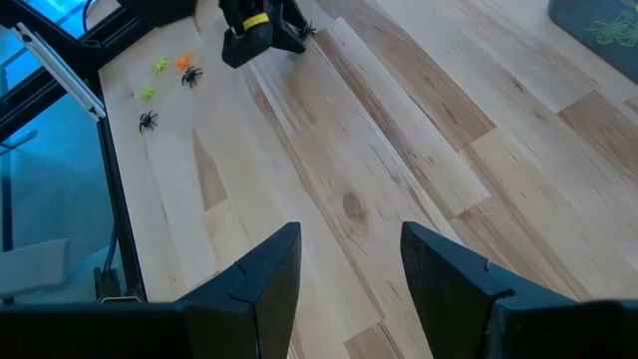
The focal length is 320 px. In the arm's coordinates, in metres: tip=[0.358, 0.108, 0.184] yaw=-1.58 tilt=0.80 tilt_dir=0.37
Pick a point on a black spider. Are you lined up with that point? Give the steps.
Black spider: at (193, 73)
Spot straight below the gripper: (418, 277)
Gap right in the image ≈ -0.281 m
Gap up in the image ≈ 0.284 m
Image right, in the arm's axes = (cos(yaw), sin(yaw)) = (cos(-1.58), sin(-1.58)) = (-0.009, -1.000)
Image up, in the arm's axes = (-sin(yaw), cos(yaw)) = (1.000, -0.009)
Move = gap right * image right + gap up * image up = -0.281 * (-0.009, -1.000) + 0.284 * (1.000, -0.009) = (0.287, 0.278) m
Goal = tip + move = (0.358, 0.108) + (0.287, 0.278) = (0.645, 0.386) m
Distance to move = sqrt(0.287^2 + 0.278^2) = 0.400 m
Lined up (within 0.02 m)? 0.400 >= 0.02, so no
